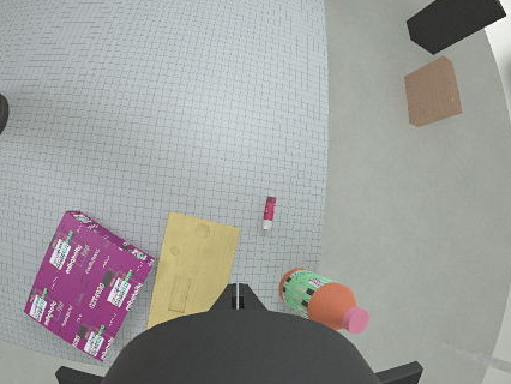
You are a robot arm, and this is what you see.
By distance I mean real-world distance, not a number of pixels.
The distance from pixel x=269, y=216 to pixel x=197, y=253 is 11.8 cm.
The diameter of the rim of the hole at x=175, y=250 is 1.3 cm.
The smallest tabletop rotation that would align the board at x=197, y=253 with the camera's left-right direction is 77 deg.
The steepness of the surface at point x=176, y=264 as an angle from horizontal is 0 deg.
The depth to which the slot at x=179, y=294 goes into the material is 0.7 cm.
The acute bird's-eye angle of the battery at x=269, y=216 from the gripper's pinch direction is 78 deg.
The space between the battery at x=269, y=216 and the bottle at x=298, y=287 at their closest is 7.7 cm.
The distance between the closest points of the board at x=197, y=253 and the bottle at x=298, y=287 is 8.5 cm.
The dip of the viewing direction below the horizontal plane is 72 deg.
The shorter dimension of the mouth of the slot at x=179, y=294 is 2.4 cm.
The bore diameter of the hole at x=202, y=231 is 2.1 cm.
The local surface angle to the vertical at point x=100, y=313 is 90 deg.
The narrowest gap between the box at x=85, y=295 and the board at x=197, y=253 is 0.6 cm.
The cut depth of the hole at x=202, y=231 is 0.4 cm.
